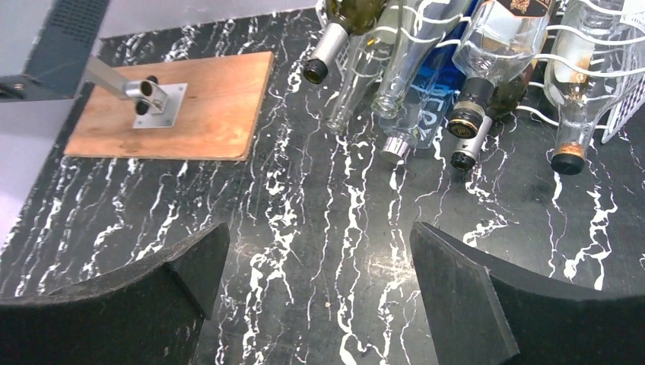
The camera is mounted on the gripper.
From the fingertips, the distance to the rack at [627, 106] comes to 43.2 centimetres.
For alignment with the wine bottle at [504, 36], the direction of travel is right.
The left/right displacement of the dark bottle at [509, 94] relative to the tool tip is 23.1 centimetres to the right.
